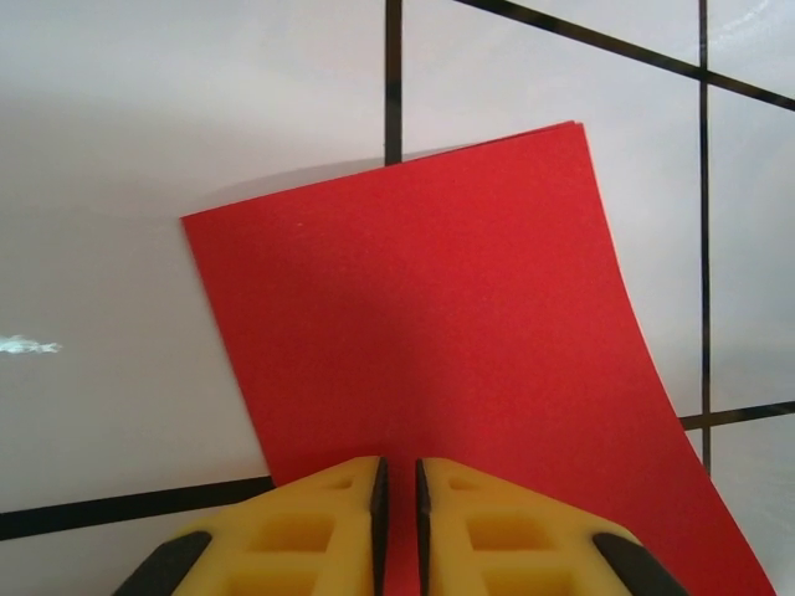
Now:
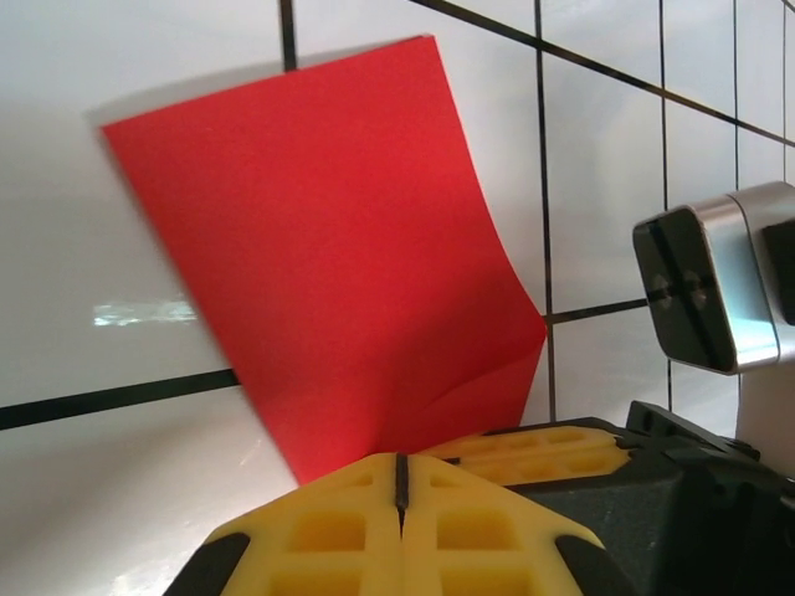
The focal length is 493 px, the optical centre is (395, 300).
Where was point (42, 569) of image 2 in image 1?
out of view
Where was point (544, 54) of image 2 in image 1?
[709, 87]
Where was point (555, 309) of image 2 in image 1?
[714, 406]
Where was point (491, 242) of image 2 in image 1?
[632, 321]
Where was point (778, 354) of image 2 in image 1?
out of view
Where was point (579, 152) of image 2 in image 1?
[752, 206]
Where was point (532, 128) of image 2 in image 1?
[691, 178]
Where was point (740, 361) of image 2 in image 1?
out of view
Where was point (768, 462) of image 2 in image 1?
out of view
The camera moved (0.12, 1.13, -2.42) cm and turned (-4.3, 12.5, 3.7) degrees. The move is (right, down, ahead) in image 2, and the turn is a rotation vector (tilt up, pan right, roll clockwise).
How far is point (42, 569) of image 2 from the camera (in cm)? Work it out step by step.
Same point in image 1: out of view, so can't triangulate
Depth ≈ 8.9 cm
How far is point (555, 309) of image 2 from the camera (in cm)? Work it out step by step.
Same point in image 1: (714, 406)
Lens distortion: small
With the camera's turn undone = (714, 406) rotated by (4.3, -12.5, -3.7) degrees = (580, 344)
Disparity in y = 344 - 309 = 35 px
Pixels from centre = 344 - 300 = 44 px
Depth = (focal length × move down - pixels from centre × move ahead) / disparity = (493 × 1.13 - 44 × (-2.42)) / 35 = (557.09 - (-106.48)) / 35 = 663.57 / 35 = 19.0 cm
